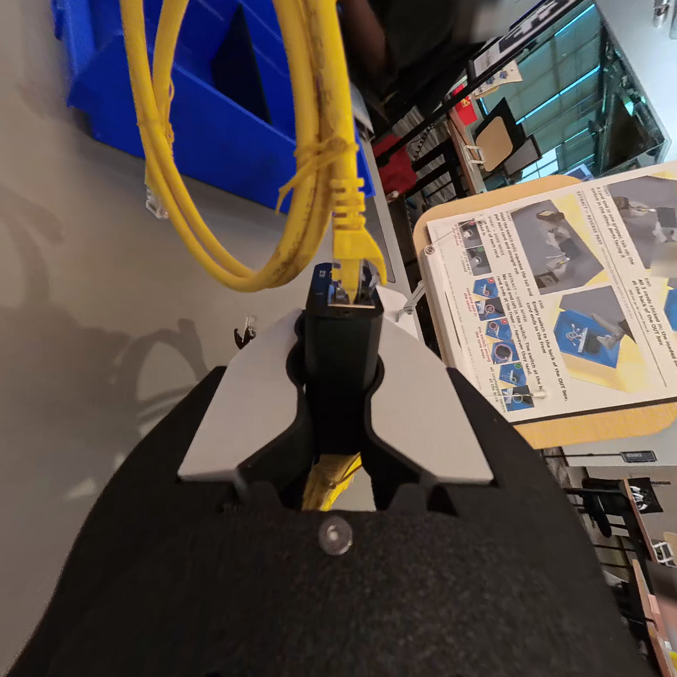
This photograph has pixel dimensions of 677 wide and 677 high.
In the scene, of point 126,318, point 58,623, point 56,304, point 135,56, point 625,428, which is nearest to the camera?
point 58,623

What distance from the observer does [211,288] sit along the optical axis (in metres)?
0.275

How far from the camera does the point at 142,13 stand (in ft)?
0.316

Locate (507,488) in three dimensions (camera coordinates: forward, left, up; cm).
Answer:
(6.0, -3.6, -3.2)

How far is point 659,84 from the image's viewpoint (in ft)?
11.596

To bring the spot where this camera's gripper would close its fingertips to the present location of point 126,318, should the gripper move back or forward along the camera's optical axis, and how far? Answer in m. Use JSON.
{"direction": "forward", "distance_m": 0.072}

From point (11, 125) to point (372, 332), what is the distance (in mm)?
303

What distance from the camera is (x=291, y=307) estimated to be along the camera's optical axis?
34.8 cm

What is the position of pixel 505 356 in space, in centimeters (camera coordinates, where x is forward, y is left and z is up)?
(35.2, -20.7, -2.3)

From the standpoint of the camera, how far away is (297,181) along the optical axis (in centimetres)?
7.4

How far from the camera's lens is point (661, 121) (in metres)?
3.504

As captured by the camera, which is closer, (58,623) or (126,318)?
(58,623)

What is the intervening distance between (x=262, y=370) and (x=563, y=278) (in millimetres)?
416

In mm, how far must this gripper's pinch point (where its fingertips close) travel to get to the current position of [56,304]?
192

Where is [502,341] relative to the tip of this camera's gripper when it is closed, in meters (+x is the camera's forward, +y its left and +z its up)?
(0.213, -0.206, -0.014)

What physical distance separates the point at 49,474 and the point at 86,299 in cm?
11.3

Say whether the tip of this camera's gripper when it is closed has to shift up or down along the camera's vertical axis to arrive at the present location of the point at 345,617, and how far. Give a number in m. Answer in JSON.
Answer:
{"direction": "down", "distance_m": 0.050}

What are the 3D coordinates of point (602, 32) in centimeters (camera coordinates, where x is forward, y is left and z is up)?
(459.0, -426.5, 494.3)

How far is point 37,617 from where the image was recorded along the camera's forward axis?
0.482ft

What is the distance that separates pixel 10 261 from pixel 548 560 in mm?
286

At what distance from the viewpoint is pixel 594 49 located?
184.43 inches

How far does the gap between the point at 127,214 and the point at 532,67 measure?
7512 mm

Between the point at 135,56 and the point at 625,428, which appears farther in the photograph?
the point at 625,428

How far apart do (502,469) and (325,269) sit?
75 mm

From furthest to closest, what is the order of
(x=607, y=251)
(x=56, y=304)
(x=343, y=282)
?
(x=607, y=251)
(x=56, y=304)
(x=343, y=282)

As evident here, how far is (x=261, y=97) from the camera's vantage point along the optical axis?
0.290 metres

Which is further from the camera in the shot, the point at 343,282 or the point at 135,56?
the point at 135,56
